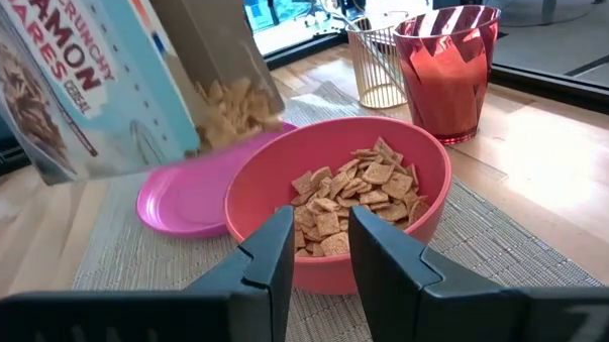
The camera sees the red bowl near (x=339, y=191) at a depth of 26.5 cm.
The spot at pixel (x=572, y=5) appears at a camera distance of 253.3 cm.
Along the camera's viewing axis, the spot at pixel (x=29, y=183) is 53.2 cm out.
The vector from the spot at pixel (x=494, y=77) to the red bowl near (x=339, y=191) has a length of 29.7 cm.
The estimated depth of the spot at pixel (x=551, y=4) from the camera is 249.8 cm.
